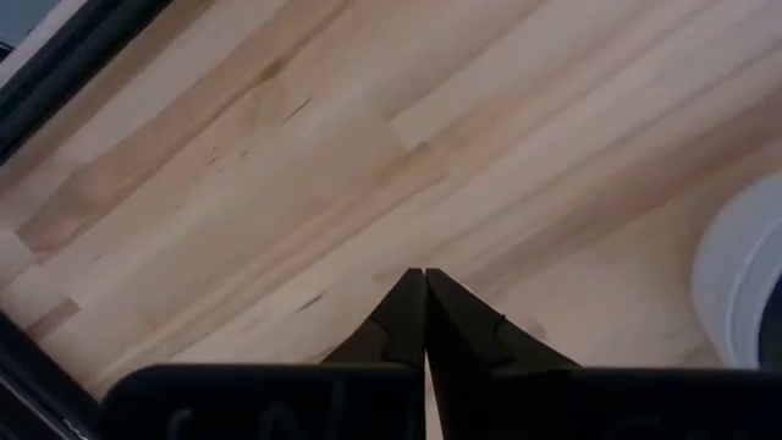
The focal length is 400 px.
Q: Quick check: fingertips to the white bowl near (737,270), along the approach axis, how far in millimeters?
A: 78
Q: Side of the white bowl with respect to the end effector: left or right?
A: right
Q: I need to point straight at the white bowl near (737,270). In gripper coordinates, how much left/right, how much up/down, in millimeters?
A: 159 to the right / 32 down
